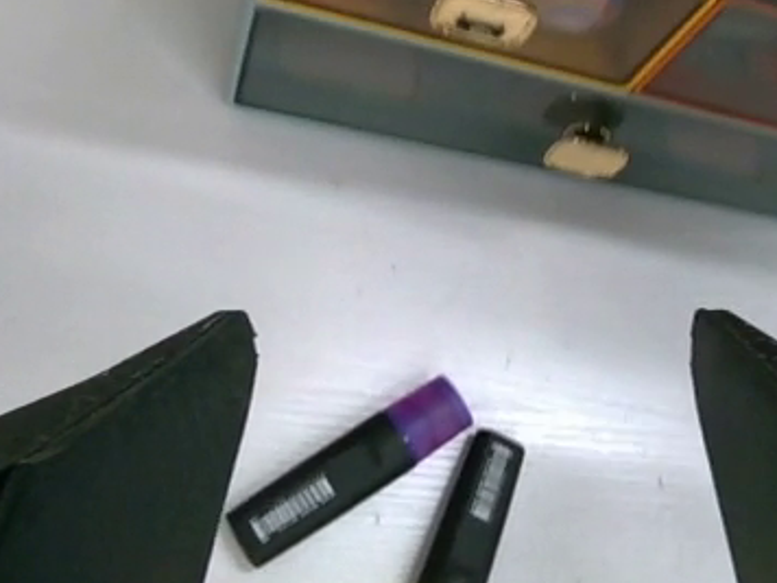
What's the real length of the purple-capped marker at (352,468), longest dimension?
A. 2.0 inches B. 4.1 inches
B
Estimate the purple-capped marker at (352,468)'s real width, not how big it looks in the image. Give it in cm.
2.6 centimeters
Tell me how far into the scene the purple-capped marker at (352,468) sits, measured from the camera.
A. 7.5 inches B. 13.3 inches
B
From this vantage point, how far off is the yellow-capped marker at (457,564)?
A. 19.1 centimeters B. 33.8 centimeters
B
